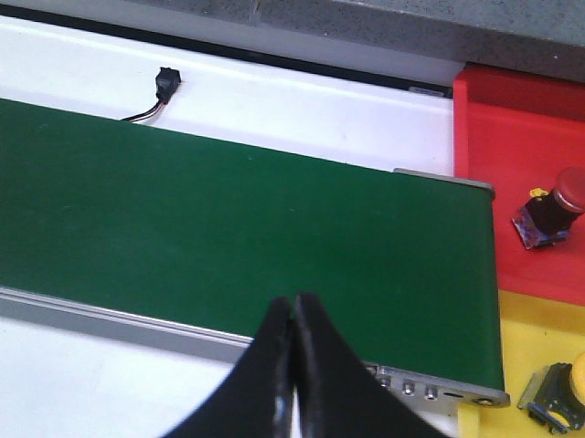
### Would the horizontal pixel coordinate of the centre be larger than that of the yellow plastic tray at pixel (543, 330)?
No

### Would rotating the camera to the left push the red button at pixel (569, 186) further from the centre of view?
Yes

### Does the yellow plastic tray at pixel (543, 330) appear somewhere other than left of the photo's centre?
Yes

### If something struck the red button at pixel (569, 186) on its right as seen in the photo, would the red button at pixel (569, 186) move toward the edge or the middle of the frame?
The middle

